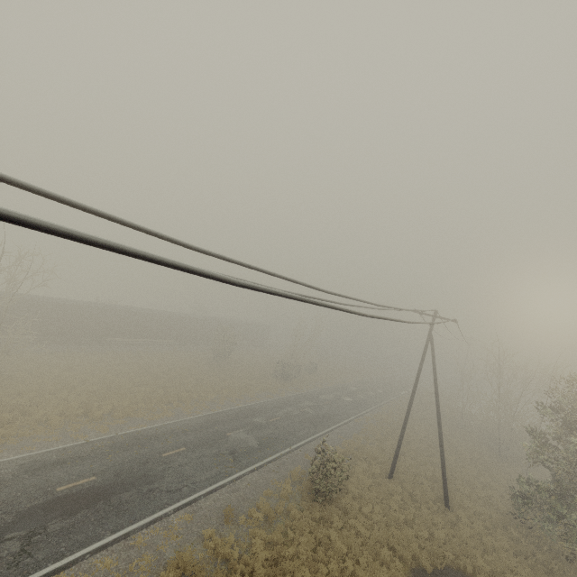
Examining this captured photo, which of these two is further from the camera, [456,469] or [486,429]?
[486,429]

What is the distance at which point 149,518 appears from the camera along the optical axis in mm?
12328

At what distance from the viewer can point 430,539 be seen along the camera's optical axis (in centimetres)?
1530

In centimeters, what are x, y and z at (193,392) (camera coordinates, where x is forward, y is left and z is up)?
(2772, 914, -1000)

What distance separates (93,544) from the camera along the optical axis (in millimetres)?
10664

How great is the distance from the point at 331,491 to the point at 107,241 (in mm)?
18124

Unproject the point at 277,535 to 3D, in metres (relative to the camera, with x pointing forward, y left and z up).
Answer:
(12.96, 0.51, -11.12)

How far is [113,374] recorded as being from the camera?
2794 cm

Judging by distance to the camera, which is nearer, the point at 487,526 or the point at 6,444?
the point at 6,444

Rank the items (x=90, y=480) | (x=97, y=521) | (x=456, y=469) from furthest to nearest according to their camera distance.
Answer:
1. (x=456, y=469)
2. (x=90, y=480)
3. (x=97, y=521)

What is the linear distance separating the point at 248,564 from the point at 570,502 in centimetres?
1621

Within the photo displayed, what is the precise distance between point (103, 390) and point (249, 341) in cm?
3458

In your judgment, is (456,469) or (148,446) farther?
(456,469)

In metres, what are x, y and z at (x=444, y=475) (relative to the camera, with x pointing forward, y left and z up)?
(18.11, -9.82, -11.74)

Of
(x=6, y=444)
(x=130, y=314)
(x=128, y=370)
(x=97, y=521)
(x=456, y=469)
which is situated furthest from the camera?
(x=130, y=314)

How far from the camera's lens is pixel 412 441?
2842cm

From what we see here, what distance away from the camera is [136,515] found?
12.3 metres

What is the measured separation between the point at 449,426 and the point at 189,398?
30.8 m

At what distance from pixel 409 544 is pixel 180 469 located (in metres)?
12.4

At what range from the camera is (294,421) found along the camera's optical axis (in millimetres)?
26062

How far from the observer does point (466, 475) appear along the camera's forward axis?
2314cm

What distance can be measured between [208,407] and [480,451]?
28.6 meters
